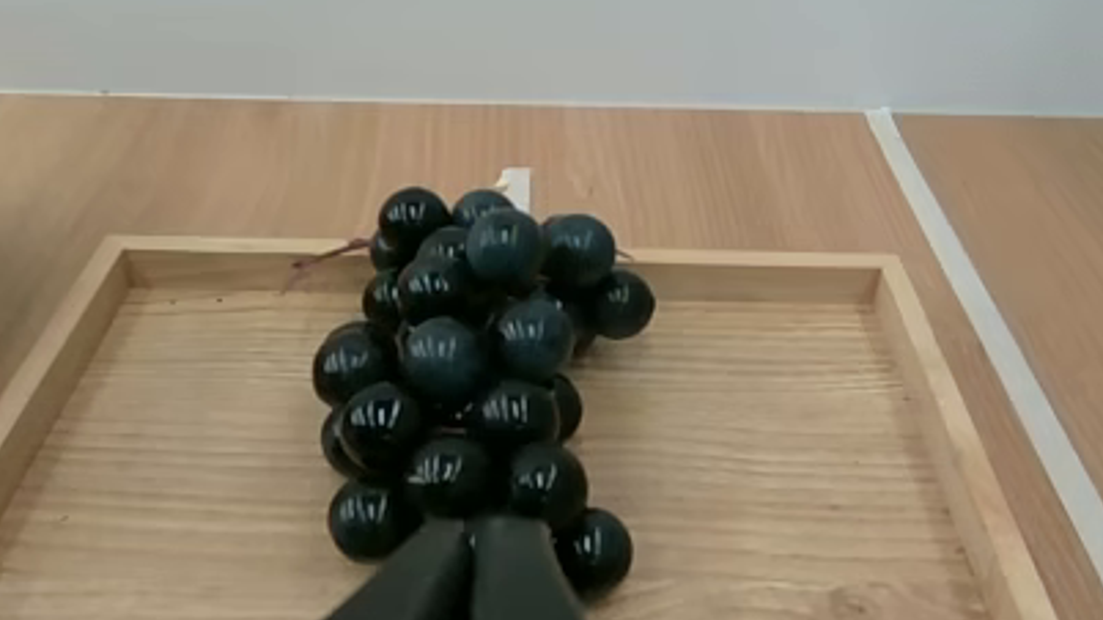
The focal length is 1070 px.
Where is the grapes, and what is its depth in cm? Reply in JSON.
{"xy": [473, 366], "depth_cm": 25.6}
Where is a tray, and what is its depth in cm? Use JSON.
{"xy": [967, 459], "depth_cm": 28.1}
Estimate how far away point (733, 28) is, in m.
0.471
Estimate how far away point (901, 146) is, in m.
0.469
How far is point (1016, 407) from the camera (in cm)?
33.1
